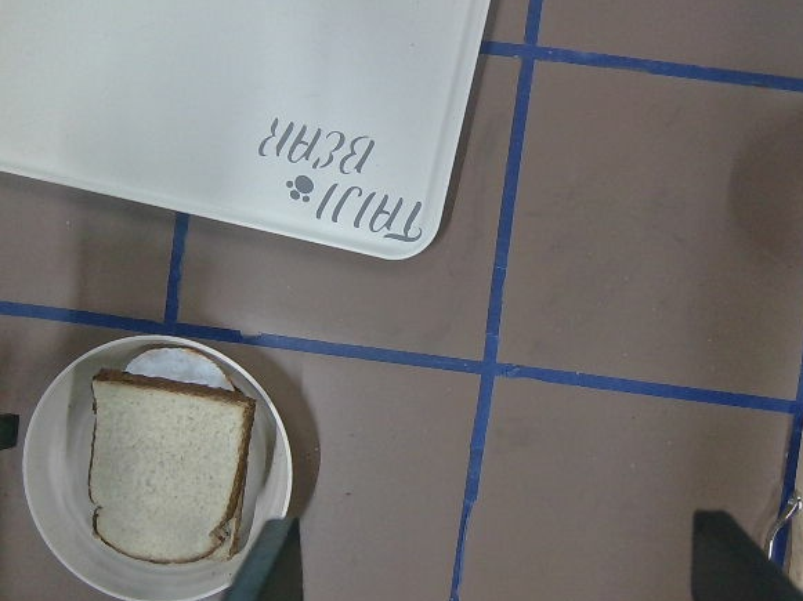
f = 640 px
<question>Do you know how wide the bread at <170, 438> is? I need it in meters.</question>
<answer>~0.108 meters</answer>
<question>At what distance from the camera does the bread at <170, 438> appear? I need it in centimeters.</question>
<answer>~44.7 centimeters</answer>
